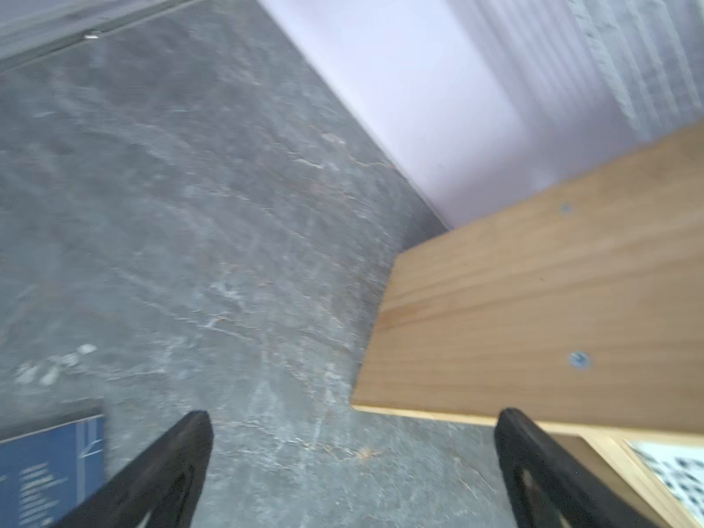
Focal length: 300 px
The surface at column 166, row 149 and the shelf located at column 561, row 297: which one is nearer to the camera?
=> shelf located at column 561, row 297
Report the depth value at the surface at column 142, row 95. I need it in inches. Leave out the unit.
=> 10.4
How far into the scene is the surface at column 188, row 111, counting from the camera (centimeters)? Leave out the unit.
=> 28.7
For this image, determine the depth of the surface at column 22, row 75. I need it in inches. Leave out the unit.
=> 8.4
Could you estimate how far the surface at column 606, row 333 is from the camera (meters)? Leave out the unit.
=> 0.180
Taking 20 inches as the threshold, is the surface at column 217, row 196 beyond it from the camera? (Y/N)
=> N
